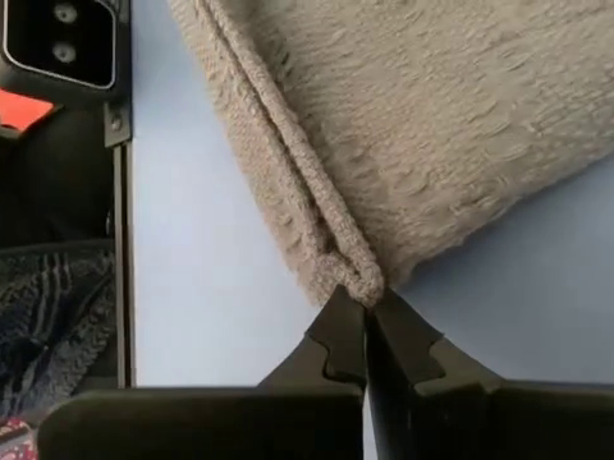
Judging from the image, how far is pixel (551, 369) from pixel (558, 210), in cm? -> 4
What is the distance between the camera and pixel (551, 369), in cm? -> 11
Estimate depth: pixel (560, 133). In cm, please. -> 10
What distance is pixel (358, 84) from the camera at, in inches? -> 5
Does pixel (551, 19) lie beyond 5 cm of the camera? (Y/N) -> Y.
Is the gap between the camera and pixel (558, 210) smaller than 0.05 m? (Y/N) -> N.
